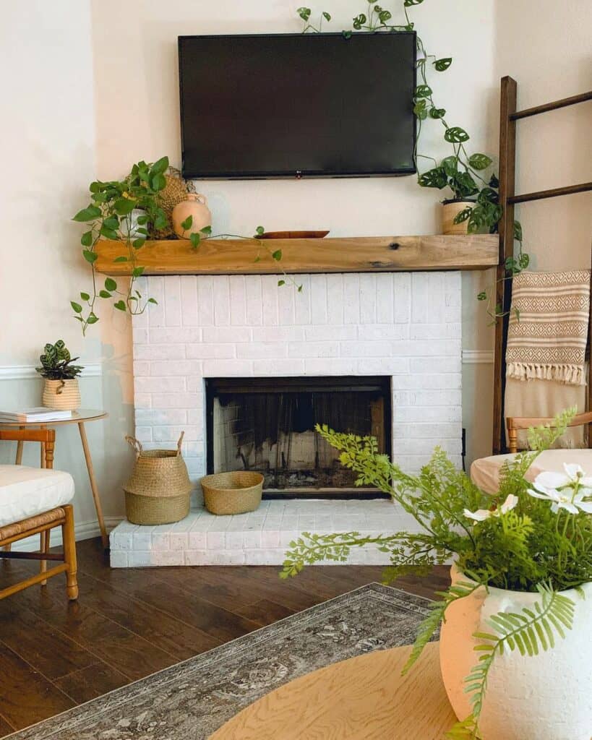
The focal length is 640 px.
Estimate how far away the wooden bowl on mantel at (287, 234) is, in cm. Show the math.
Endpoints: (255, 235), (328, 234)
Actual size ≈ 31.5 cm
Apparent size = √((328 - 255)² + (235 - 234)²) = 73 px
Distance = focal length · actual size / apparent size = 640 · 31.5 / 73 = 276.2 cm
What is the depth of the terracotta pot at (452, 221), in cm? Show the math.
Endpoints: (440, 206), (473, 206)
Actual size ≈ 14.5 cm
Apparent size = 473 - 440 = 33 px
Distance = focal length · actual size / apparent size = 640 · 14.5 / 33 = 281.2 cm
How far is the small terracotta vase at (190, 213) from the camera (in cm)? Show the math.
Endpoints: (189, 193), (189, 238)
Actual size ≈ 19.8 cm
Apparent size = 238 - 193 = 45 px
Distance = focal length · actual size / apparent size = 640 · 19.8 / 45 = 281.6 cm
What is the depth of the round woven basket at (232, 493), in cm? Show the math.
Endpoints: (202, 493), (262, 493)
Actual size ≈ 26.8 cm
Apparent size = 262 - 202 = 60 px
Distance = focal length · actual size / apparent size = 640 · 26.8 / 60 = 285.9 cm
